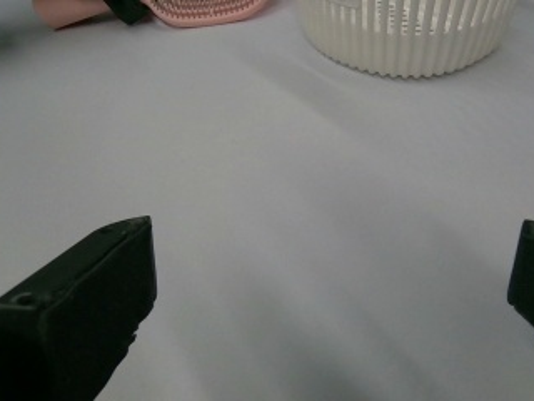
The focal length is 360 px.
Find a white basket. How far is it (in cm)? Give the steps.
Position in the image: (367, 32)
Edge pixels: (309, 39), (499, 39)
Apparent span = 499 - 309 = 190 px
Real span ≈ 12.2 cm
Depth = focal length * real span / apparent span = 360 * 12.2 / 190 = 23.1 cm
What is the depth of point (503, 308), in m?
0.137
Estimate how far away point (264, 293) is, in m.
0.154
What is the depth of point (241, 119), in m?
0.227
